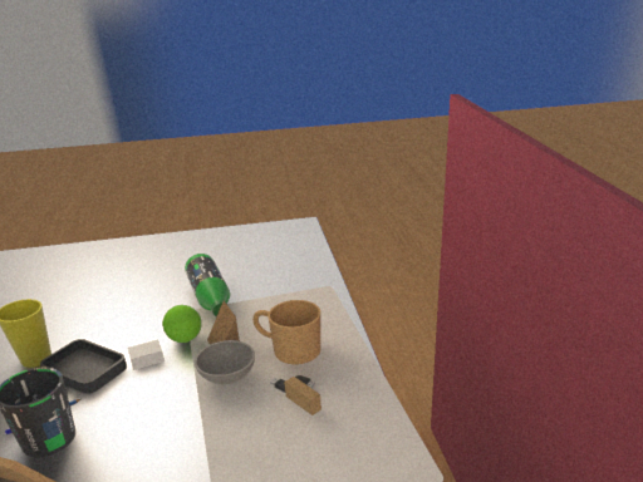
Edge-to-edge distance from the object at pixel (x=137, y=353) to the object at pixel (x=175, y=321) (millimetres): 14
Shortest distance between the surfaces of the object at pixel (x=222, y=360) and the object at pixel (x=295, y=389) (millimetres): 65
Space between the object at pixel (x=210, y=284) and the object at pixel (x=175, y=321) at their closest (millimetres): 27
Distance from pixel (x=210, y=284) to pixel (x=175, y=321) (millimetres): 123
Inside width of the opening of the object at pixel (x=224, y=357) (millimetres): 88
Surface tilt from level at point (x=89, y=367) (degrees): 0
